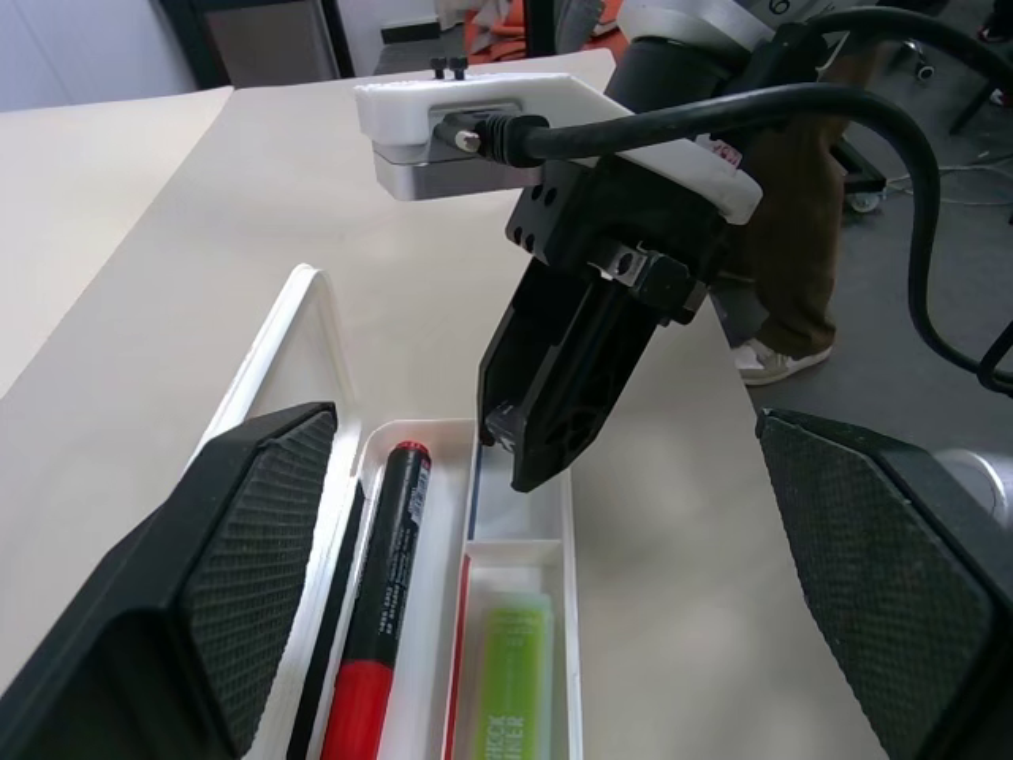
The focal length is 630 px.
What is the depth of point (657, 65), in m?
0.184
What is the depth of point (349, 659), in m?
0.208
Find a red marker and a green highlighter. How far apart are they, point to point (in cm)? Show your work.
Red marker: at (356, 708), depth ≈ 19.8 cm
Green highlighter: at (515, 697), depth ≈ 20.2 cm
Difference across the image ≈ 5.1 cm
Depth difference = 20.2 - 19.8 = 0.4 cm
Total distance = √(difference across the image² + depth difference²) = √(5.1² + 0.4²) = 5.1 cm
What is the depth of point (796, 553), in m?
0.090
